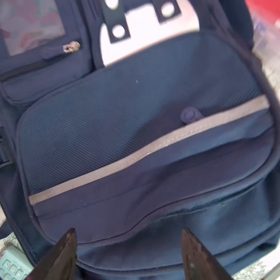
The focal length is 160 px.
I need the distance from the fingertips to the grey calculator near 11,264. Tell me briefly.
Answer:
24.2 cm from the fingertips.
